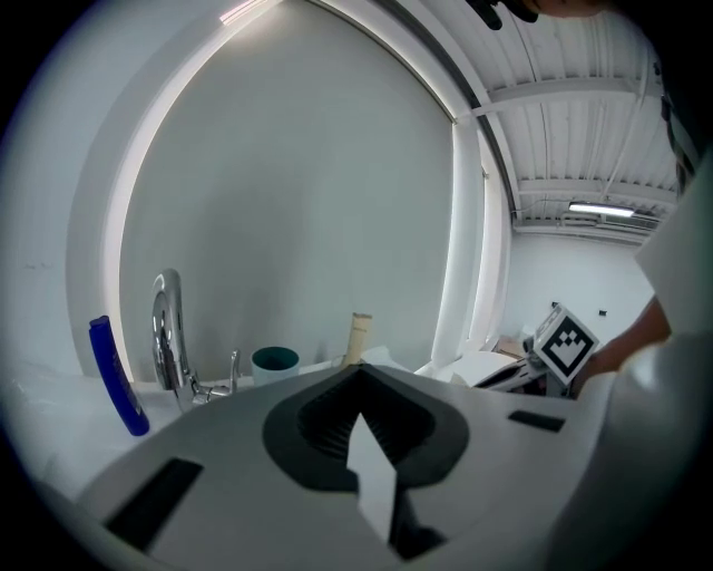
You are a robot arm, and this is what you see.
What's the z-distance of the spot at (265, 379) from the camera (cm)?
~21.4 centimetres
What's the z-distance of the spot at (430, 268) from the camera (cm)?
~90.5 centimetres
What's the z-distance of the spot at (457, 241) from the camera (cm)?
~101.7 centimetres
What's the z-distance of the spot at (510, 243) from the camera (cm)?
~236.1 centimetres
